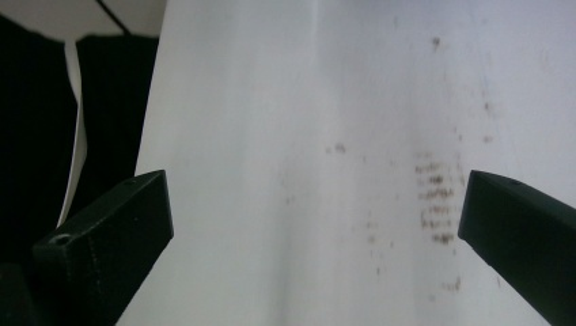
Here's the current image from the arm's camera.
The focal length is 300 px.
Quick one: depth of the point at (127, 265)? Answer: 7.1 cm
Quick one: depth of the point at (530, 52)? Answer: 27.5 cm
Quick one: depth of the point at (231, 222)? Answer: 22.3 cm
Quick one: depth of the point at (71, 48)? Answer: 36.4 cm
Quick one: depth of the point at (156, 57)? Answer: 26.5 cm
Quick one: depth of the point at (281, 166)? Answer: 23.7 cm
Where along the depth axis is the point at (398, 268), counting from the camera? Answer: 21.6 cm
What is the true 3D distance from the point at (127, 265) to the point at (281, 166)? Answer: 17.1 cm
